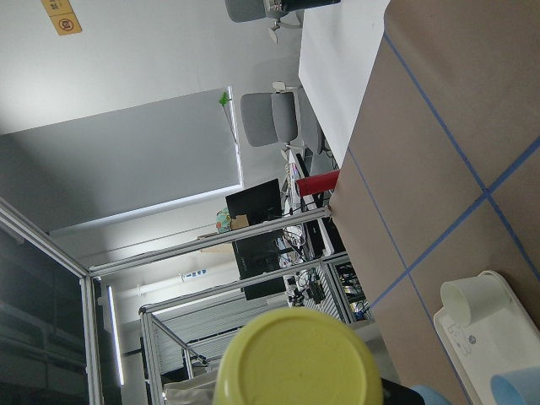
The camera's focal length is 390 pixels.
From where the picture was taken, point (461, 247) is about 73.1 cm away.
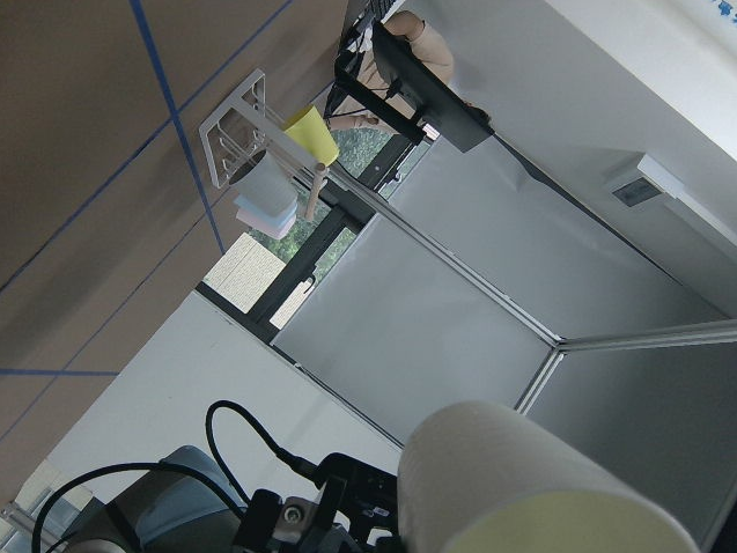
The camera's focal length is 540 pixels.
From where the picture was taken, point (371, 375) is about 275.0 cm away.
